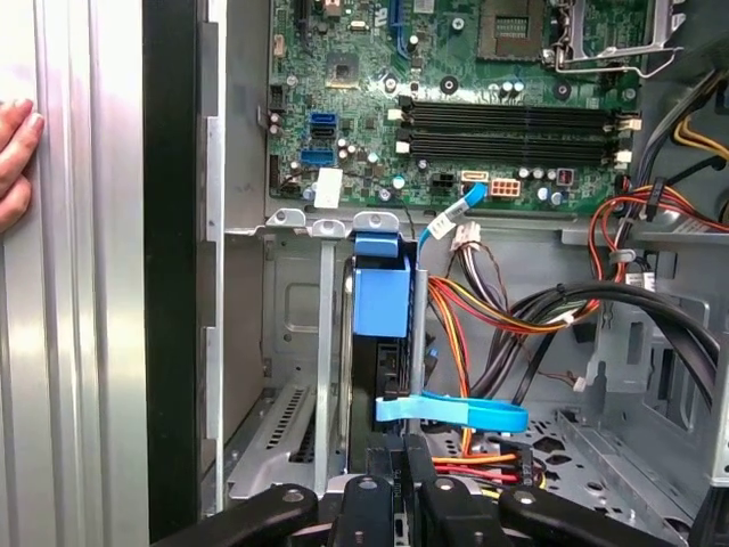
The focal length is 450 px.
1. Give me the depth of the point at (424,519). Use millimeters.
roughly 108 mm
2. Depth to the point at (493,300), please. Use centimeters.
roughly 28.9 cm
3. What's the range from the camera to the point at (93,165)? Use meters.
roughly 0.330 m
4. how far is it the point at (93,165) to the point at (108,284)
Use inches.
roughly 3.5 in
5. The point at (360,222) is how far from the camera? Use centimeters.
roughly 17.0 cm
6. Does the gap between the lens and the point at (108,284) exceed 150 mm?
yes
